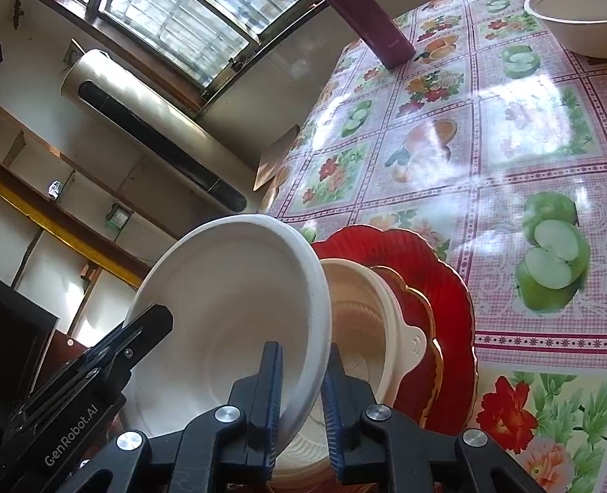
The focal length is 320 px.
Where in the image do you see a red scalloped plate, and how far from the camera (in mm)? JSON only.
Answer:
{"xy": [438, 296], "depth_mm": 152}

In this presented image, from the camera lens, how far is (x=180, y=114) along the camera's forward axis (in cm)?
178.5

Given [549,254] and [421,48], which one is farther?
[421,48]

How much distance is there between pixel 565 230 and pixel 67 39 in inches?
103.43

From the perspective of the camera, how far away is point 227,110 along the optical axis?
185.8 centimetres

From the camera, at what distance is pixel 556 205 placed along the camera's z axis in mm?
160

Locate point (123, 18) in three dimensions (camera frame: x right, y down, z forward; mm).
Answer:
(-1193, -1585, 1516)

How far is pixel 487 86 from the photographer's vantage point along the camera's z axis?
0.267 meters

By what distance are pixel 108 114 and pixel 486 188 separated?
6.558 feet

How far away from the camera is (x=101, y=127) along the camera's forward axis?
173.0cm

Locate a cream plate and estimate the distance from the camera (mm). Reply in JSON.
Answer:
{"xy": [365, 327], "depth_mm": 187}

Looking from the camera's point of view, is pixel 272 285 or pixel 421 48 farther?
pixel 421 48

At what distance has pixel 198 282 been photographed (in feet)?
0.558

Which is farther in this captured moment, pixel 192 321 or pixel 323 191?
pixel 323 191

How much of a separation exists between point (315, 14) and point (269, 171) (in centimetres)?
78.0

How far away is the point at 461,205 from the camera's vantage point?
0.726 feet

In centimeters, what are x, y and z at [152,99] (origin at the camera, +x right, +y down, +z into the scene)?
(-89.5, -90.0, 164.3)

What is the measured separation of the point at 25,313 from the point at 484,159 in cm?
205.8

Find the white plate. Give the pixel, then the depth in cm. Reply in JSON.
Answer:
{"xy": [229, 322], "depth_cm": 17.3}

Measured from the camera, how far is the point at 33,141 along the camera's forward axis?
140.1 cm
